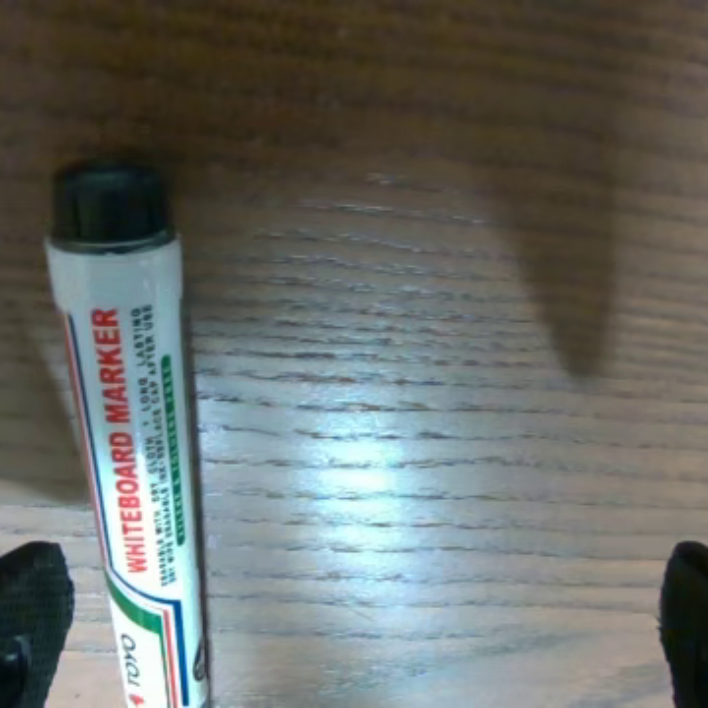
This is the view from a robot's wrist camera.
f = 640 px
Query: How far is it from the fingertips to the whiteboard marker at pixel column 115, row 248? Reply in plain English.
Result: Something like 57 mm.
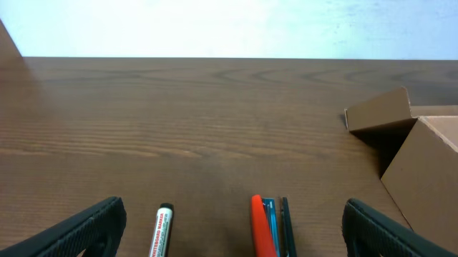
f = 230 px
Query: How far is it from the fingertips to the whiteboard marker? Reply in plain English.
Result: Something like 163 mm.
